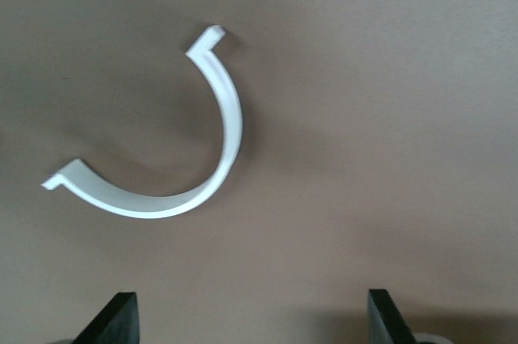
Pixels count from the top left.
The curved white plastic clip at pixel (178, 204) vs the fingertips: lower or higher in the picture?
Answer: higher
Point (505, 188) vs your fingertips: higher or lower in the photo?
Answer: higher
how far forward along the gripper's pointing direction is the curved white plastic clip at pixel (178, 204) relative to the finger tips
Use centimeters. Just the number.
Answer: 15.7
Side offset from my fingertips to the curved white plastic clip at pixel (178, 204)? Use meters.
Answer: left: 0.073
